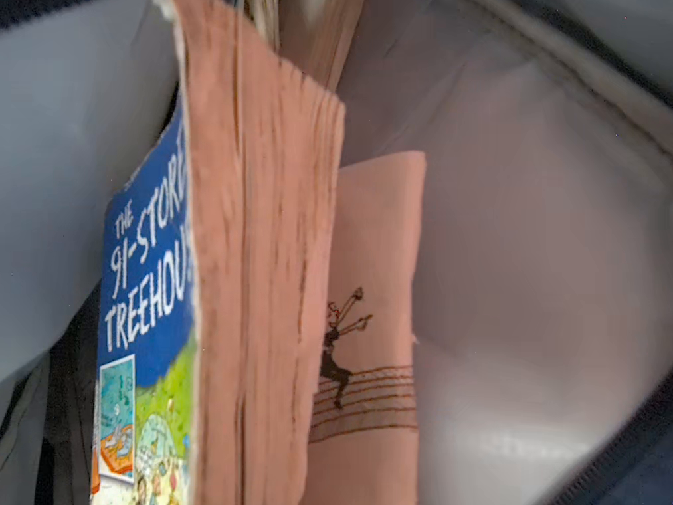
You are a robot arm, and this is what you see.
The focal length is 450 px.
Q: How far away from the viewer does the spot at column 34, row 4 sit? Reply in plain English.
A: I'd estimate 8.5 cm.
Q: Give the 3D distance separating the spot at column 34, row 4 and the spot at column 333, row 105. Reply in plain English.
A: approx 6.3 cm
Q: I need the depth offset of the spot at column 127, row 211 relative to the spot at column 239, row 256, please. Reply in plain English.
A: It's 4.4 cm deeper.
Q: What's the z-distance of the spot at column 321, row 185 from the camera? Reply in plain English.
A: Estimated at 8.8 cm.
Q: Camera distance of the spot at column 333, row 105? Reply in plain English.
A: Somewhere near 9.5 cm.
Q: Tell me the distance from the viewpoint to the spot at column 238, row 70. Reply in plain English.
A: Somewhere near 7.6 cm.
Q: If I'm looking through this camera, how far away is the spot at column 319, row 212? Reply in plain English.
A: The camera is 8.6 cm from the spot at column 319, row 212.
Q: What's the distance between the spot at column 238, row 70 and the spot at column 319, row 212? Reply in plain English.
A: I get 2.7 cm.
